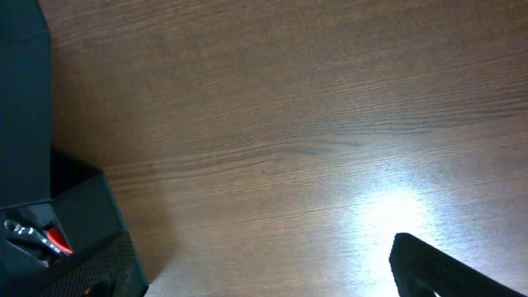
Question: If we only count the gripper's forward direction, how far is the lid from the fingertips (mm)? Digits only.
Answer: 238

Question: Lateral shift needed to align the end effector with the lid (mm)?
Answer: left by 260

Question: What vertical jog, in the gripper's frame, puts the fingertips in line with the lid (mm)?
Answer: up by 57

